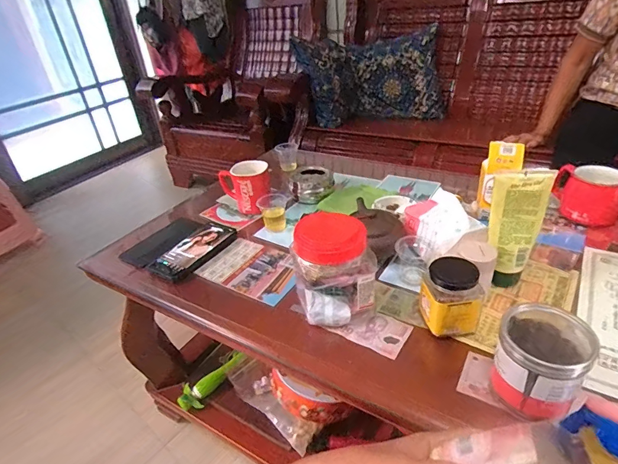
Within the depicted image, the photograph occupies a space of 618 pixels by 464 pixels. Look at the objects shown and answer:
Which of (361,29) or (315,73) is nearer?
(315,73)

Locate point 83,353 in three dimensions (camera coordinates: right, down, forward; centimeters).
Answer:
(-72.0, 38.6, 124.7)

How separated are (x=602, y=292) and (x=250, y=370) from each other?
2.336 feet

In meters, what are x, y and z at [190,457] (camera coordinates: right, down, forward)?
(-0.288, 0.544, 0.944)

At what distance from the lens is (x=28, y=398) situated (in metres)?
1.139

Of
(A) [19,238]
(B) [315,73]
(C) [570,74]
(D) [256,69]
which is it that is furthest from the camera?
(D) [256,69]

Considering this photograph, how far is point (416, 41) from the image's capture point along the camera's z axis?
1.837 meters

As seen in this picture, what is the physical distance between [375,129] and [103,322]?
1.417 metres

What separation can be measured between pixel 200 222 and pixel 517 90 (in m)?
1.545

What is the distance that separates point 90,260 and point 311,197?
45.9 centimetres

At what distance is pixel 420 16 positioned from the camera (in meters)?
1.863

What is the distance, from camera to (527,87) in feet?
5.488

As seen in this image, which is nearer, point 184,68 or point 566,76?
point 566,76

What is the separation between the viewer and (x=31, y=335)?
1.410 metres

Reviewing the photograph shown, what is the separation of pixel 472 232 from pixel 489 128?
54.27 inches

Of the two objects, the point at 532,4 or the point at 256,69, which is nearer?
the point at 532,4

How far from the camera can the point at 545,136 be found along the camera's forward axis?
1.335 m

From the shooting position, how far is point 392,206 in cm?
78.3

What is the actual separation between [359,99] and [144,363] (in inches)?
59.04

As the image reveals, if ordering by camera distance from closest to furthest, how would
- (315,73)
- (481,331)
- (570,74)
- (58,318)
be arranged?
(481,331), (570,74), (58,318), (315,73)

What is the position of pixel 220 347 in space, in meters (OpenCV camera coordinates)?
(-0.227, 0.296, 1.006)

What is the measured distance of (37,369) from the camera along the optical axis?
1.256 meters

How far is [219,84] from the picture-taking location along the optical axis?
2.583 meters
